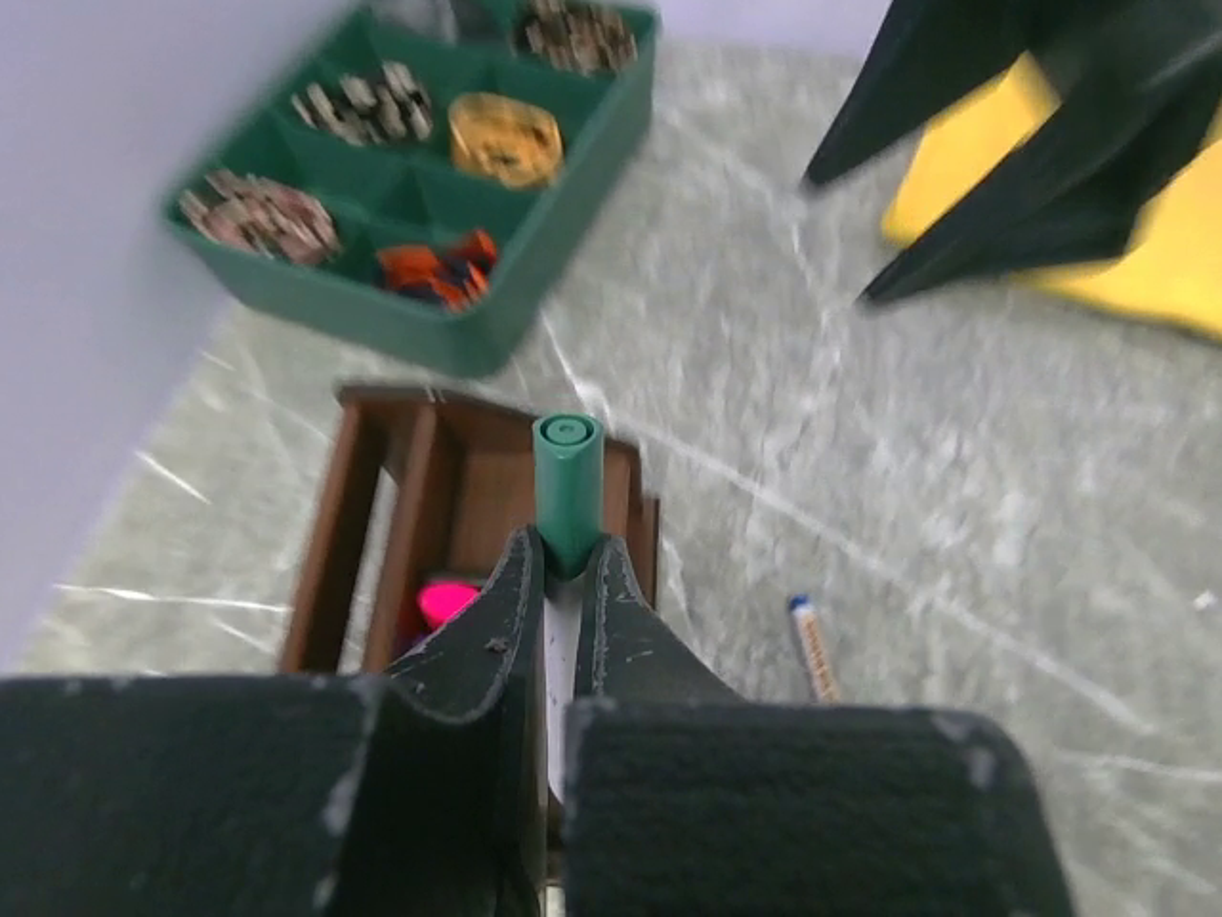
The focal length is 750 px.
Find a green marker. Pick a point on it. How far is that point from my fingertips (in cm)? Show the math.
Where the fingertips would meet: pixel (578, 552), depth ≈ 14.9 cm
Green marker: pixel (566, 440), depth ≈ 12.7 cm
Ahead = object depth - fingertip depth = 12.7 - 14.9 = -2.2 cm
Right of the fingertips ≈ -0.1 cm
Down from the fingertips ≈ -2.2 cm
Total distance = √(ahead² + right² + down²) = √((-2.2)² + (-0.1)² + (-2.2)²) = 3.1 cm
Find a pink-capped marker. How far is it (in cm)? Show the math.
Pixel: (443, 600)
Edge pixels: (423, 613), (467, 583)
Apparent span = √((467 - 423)² + (613 - 583)²) = 53 px
Actual span ≈ 2.1 cm
Distance from the camera = focal length · actual span / apparent span = 750 · 2.1 / 53 = 29.7 cm
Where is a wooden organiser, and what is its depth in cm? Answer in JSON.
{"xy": [455, 453], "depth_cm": 35.1}
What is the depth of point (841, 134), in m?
0.25
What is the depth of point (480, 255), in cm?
44.6
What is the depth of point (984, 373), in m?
0.47
